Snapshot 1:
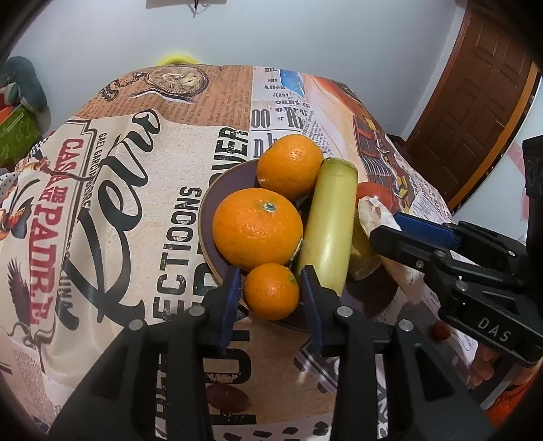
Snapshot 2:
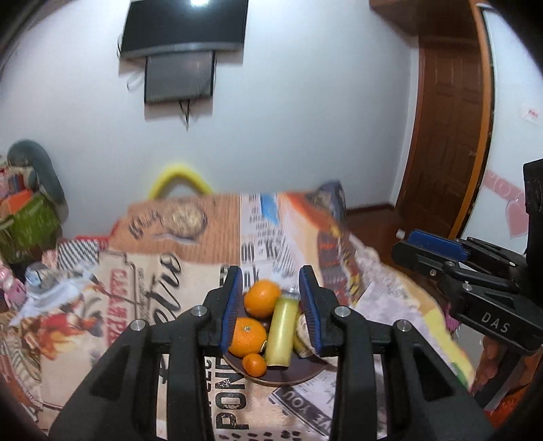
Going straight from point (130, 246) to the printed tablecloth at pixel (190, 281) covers 0.182 m.
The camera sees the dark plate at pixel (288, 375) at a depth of 0.229 m.
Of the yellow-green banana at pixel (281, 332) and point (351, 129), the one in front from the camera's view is the yellow-green banana at pixel (281, 332).
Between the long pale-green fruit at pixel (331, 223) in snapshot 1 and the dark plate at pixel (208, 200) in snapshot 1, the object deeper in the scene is the dark plate.
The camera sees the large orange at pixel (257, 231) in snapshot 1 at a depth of 0.126 m.
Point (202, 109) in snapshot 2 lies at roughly 1.060 m from the camera.
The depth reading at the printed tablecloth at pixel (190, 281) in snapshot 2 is 0.383 m.
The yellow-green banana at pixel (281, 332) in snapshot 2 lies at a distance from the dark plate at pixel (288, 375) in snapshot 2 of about 0.067 m.
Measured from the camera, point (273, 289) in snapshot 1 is 0.105 m away.
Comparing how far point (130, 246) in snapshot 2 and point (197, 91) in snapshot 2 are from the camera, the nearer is point (130, 246) in snapshot 2.
